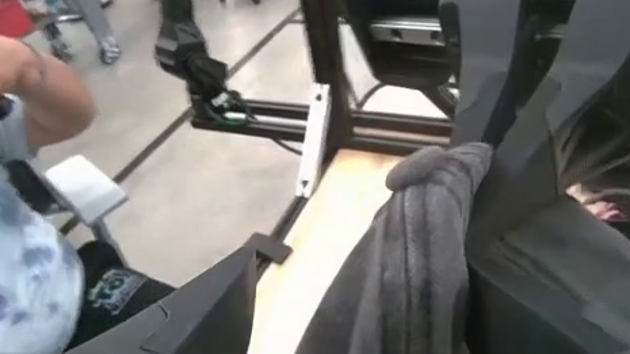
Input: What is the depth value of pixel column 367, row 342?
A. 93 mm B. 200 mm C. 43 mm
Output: A
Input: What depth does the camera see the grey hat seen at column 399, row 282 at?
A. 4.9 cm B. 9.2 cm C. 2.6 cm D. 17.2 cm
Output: B
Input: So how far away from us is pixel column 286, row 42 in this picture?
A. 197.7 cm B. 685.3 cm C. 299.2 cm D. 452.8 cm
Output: C
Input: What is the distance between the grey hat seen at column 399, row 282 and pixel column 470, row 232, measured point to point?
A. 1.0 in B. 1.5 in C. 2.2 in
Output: B
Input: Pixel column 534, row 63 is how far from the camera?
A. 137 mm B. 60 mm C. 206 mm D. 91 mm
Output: A
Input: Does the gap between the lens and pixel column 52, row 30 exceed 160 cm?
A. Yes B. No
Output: A
